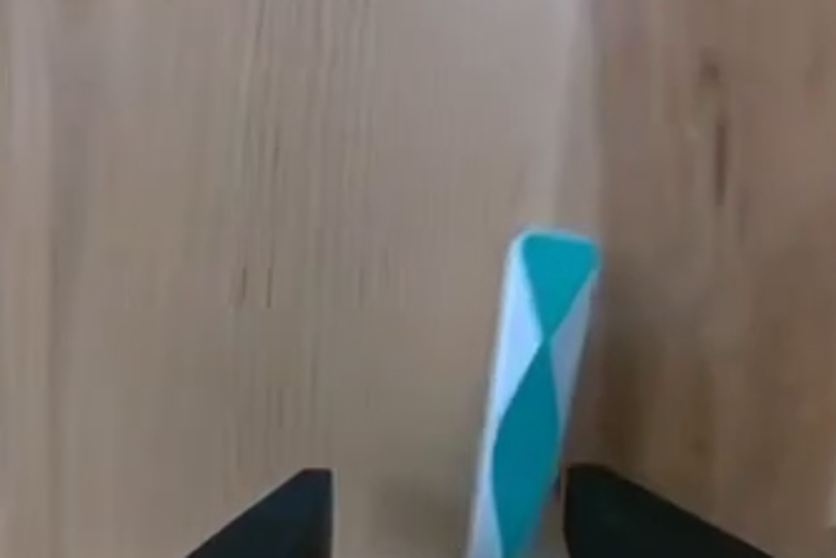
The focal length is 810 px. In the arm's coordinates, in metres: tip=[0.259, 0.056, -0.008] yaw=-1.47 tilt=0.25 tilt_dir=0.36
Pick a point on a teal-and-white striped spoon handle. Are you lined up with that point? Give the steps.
Teal-and-white striped spoon handle: at (519, 471)
Going straight down, the gripper lands at: (460, 506)
Gap right in the image ≈ 0.007 m
Gap up in the image ≈ 0.006 m
Image right, in the arm's axes = (cos(yaw), sin(yaw)) = (cos(-1.47), sin(-1.47)) = (0.101, -0.995)
Image up, in the arm's axes = (-sin(yaw), cos(yaw)) = (0.995, 0.101)
Move = gap right * image right + gap up * image up = 0.007 * (0.101, -0.995) + 0.006 * (0.995, 0.101) = (0.007, -0.006) m
Target = tip + move = (0.259, 0.056) + (0.007, -0.006) = (0.266, 0.050) m
Distance to move = sqrt(0.007^2 + (-0.006)^2) = 0.009 m
Lined up (within 0.02 m)? 0.009 < 0.02, so yes
